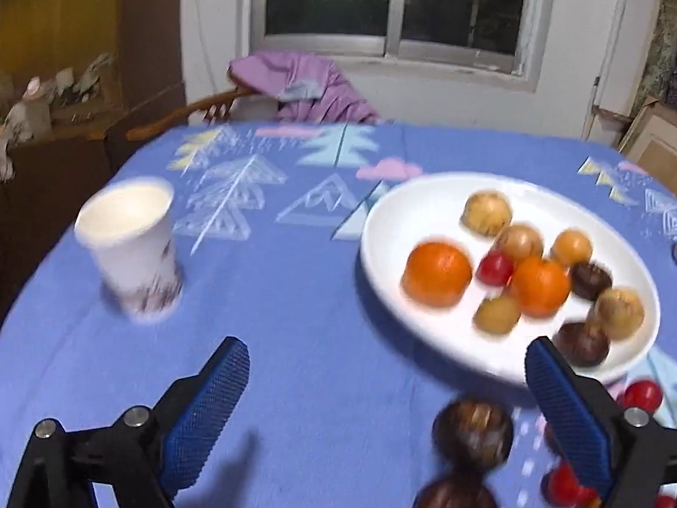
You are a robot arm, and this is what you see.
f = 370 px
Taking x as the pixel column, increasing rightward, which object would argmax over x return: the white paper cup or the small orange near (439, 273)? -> the small orange
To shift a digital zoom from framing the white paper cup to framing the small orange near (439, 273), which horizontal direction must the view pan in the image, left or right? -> right
